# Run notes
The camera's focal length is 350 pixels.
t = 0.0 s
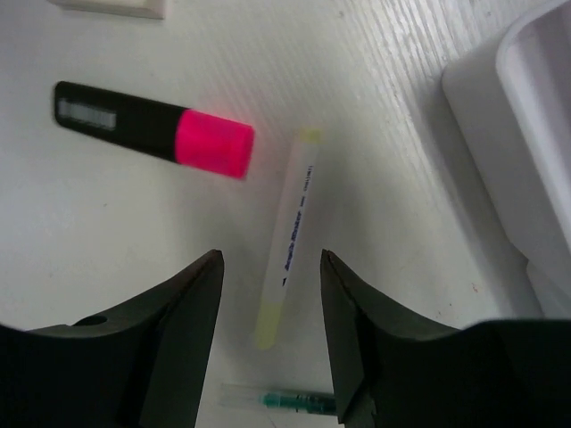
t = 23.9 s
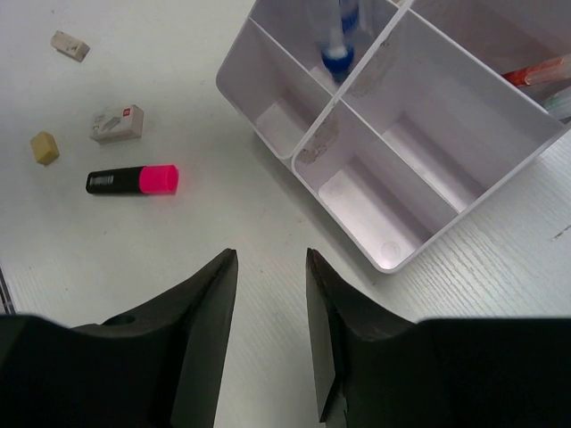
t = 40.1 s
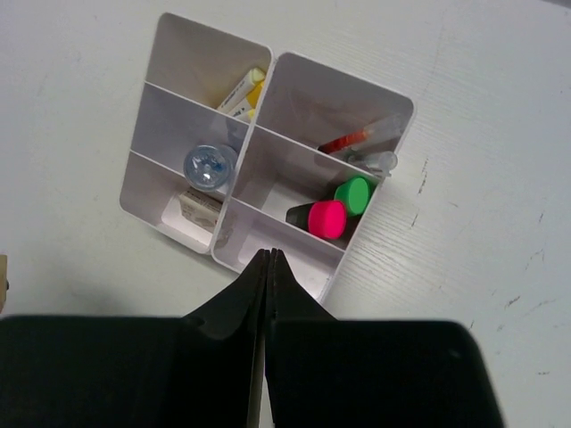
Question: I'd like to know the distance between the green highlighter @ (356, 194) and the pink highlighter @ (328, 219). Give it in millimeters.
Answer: ~24 mm

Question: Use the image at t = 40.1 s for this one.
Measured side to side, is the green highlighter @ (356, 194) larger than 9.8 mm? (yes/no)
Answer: Yes

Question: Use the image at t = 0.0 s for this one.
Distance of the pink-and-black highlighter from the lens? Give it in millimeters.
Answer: ~165 mm

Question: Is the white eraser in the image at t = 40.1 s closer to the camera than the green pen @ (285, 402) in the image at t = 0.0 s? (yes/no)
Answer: No

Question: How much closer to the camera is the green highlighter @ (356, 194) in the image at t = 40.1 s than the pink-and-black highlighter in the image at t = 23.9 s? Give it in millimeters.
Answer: 105 mm

